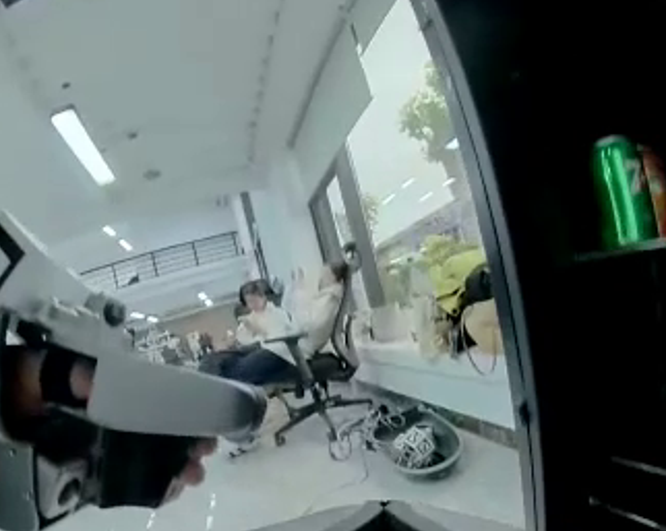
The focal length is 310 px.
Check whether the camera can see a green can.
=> yes
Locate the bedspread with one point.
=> I don't see any bedspread in this image.
